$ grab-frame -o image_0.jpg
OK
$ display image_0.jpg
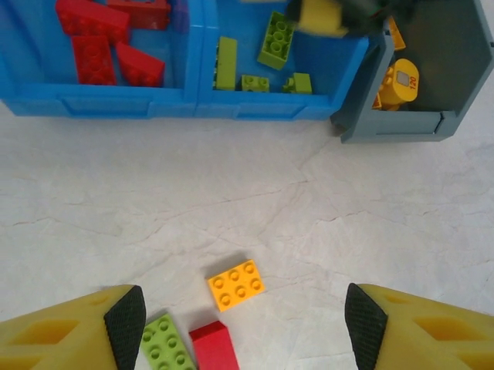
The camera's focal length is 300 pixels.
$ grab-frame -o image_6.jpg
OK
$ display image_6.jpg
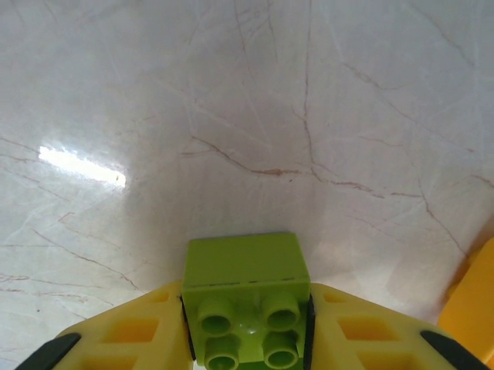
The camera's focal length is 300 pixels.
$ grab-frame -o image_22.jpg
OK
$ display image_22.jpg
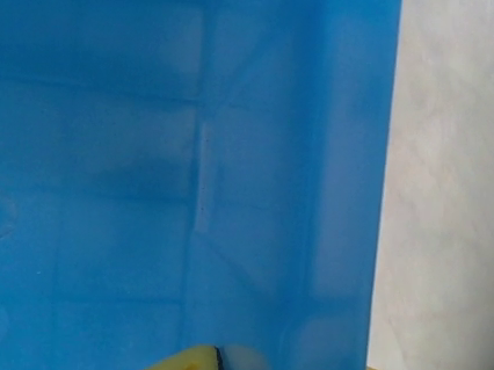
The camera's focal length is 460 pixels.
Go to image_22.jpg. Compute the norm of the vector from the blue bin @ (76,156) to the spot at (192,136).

Straight line: 3.5 centimetres.

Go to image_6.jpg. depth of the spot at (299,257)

About 8.0 centimetres.

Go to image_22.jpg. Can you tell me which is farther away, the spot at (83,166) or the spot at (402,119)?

The spot at (402,119), by depth.

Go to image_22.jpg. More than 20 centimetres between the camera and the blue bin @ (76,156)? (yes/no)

No.

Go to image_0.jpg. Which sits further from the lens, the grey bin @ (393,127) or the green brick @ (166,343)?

The grey bin sits farther back.

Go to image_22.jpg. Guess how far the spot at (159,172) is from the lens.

The spot at (159,172) sits about 14.4 centimetres away.

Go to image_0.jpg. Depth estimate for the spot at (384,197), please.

I'd say 37.9 centimetres.

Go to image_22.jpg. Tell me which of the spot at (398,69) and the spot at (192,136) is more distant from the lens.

The farther one is the spot at (398,69).

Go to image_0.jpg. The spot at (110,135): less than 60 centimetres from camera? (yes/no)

Yes.

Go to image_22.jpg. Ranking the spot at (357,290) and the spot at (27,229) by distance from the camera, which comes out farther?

The spot at (27,229) is the farther one.

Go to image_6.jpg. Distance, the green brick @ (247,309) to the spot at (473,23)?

Roughly 8.5 centimetres.

